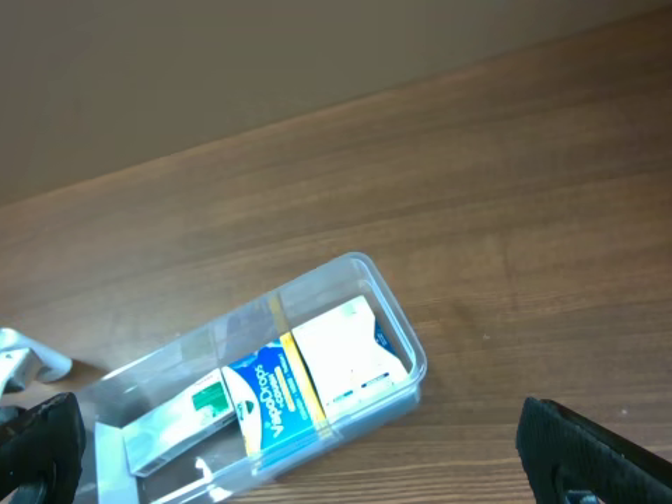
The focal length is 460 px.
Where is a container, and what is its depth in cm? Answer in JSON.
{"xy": [249, 331], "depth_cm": 45.5}
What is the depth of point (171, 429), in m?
0.450
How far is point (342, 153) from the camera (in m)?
0.627
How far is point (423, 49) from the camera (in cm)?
62.5
